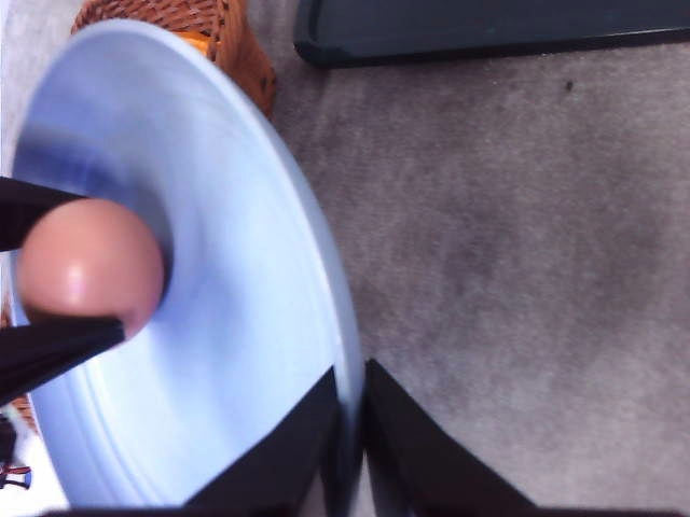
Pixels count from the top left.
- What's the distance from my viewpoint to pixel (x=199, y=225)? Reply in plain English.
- Pixel (x=199, y=225) appears at a camera distance of 0.165 m.
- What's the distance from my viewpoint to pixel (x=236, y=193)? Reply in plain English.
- Pixel (x=236, y=193) appears at a camera distance of 0.146 m.
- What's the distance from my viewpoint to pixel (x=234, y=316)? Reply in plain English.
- Pixel (x=234, y=316) appears at a camera distance of 0.159 m.
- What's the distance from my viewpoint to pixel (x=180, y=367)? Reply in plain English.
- Pixel (x=180, y=367) appears at a camera distance of 0.181 m.
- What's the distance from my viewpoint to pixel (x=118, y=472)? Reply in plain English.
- Pixel (x=118, y=472) appears at a camera distance of 0.188 m.
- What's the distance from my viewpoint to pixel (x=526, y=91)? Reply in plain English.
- Pixel (x=526, y=91) appears at a camera distance of 0.208 m.
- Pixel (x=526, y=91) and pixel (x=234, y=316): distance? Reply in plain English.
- As the crow flies, pixel (x=526, y=91) to pixel (x=234, y=316) is 0.152 m.
